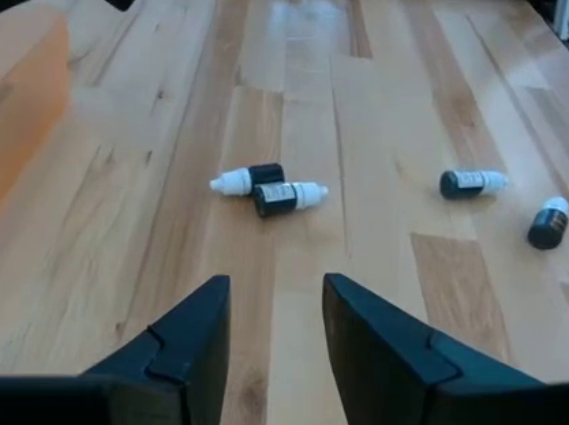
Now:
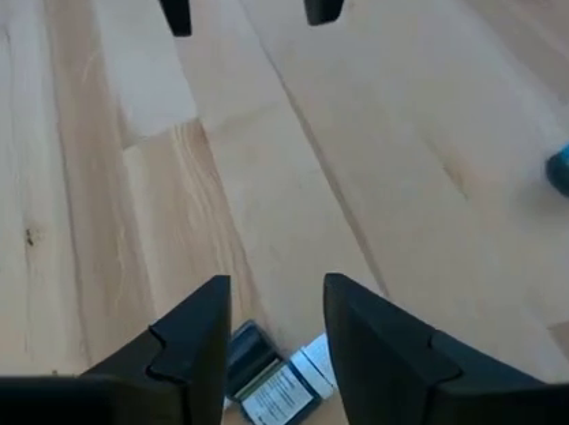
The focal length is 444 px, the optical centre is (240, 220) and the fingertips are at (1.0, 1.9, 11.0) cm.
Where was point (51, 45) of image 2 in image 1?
[211, 26]
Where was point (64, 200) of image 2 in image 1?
[189, 90]
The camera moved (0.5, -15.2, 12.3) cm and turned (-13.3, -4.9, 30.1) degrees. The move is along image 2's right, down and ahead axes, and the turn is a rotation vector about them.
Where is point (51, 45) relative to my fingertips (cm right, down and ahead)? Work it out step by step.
Match in image 1: (211, 26)
Lens distortion: small
Without the rotation = (211, 26) rotated by (13.3, 4.9, -30.1) degrees = (113, -66)
Parallax in y = -66 - 45 = -111 px
Pixels from centre = -66 - 220 = -286 px
Depth = (focal length × move down - pixels from centre × move ahead) / parallax = (444 × (-15.2) - (-286) × 12.3) / (-111) = (-6748.8 - (-3517.8)) / (-111) = -3231 / (-111) = 29.1 cm
Right of the camera ≈ -12.5 cm
Down from the camera ≈ -11.6 cm
From the fingertips = (right, down, depth) - fingertips = (-12.5, -11.6, 29.1) - (1.0, 1.9, 11.0) = (-13.5, -13.5, 18.1) cm
If I closed now, would that point be between the fingertips? no
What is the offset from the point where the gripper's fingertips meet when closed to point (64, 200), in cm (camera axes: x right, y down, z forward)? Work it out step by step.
Match in image 1: (189, 90)
Lens distortion: small
Without the rotation = (189, 90) rotated by (13.3, 4.9, -30.1) degrees = (132, 14)
Parallax in y = 14 - 200 = -186 px
Pixels from centre = 14 - 220 = -206 px
Depth = (focal length × move down - pixels from centre × move ahead) / parallax = (444 × (-15.2) - (-206) × 12.3) / (-186) = (-6748.8 - (-2533.8)) / (-186) = -4215 / (-186) = 22.7 cm
Right of the camera = (x - centre x) × depth / focal length = (64 - 240) × 22.7 / 444 = -9.0 cm
Down from the camera = (y - centre y) × depth / focal length = (200 - 220) × 22.7 / 444 = -1.0 cm
From the fingertips = (right, down, depth) - fingertips = (-9.0, -1.0, 22.7) - (1.0, 1.9, 11.0) = (-10.0, -2.9, 11.7) cm
If I closed now, would that point be between the fingertips? no
